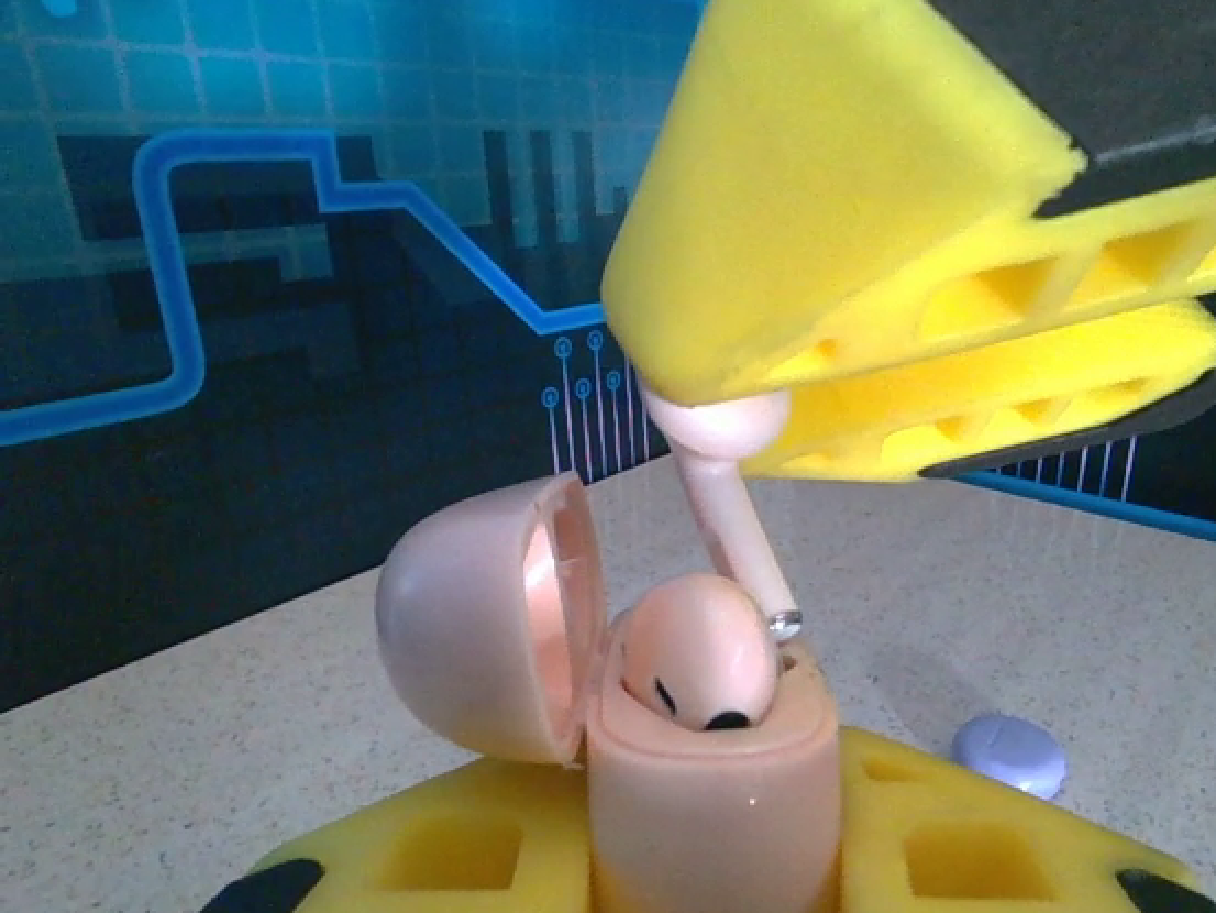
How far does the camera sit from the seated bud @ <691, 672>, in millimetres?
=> 63 millimetres.
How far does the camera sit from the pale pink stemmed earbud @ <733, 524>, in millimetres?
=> 85 millimetres.
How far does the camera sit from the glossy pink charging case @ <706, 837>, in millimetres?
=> 58 millimetres.
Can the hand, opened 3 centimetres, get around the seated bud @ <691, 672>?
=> Yes.
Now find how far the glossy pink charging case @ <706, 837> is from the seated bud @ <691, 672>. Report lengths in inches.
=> 0.4 inches.
